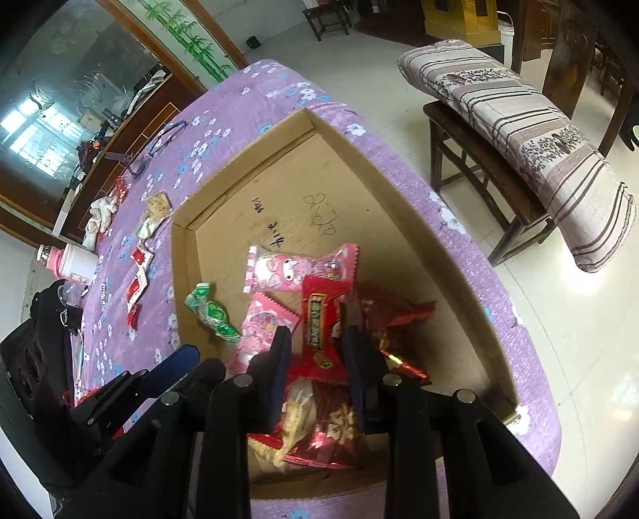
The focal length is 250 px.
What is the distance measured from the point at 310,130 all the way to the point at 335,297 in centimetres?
19.5

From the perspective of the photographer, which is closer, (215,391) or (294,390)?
(215,391)

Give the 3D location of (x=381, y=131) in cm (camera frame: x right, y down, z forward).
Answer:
(34.5, -74.0, 115.2)

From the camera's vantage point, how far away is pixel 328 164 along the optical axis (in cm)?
22.2

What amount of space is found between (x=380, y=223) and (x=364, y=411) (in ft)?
0.47

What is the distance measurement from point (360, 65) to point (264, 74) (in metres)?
1.73

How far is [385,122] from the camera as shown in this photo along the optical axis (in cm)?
116.2

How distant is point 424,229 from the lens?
5.22 inches

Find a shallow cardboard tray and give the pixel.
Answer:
[352, 159]

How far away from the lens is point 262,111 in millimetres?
327

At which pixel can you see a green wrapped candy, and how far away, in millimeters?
(212,311), 209 millimeters

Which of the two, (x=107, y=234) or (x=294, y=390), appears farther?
(x=107, y=234)

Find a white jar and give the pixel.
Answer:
(76,261)

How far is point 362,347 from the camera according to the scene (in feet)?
0.32

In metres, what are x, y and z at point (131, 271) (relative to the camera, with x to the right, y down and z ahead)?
(-0.321, 0.005, 0.336)

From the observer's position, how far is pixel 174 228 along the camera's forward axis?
260mm

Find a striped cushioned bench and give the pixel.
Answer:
[515, 131]

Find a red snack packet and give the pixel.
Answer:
[320, 319]

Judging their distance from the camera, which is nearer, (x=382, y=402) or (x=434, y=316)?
(x=382, y=402)

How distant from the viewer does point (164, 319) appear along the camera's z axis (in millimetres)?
263

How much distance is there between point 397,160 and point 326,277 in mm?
133

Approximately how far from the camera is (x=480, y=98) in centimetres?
34.4
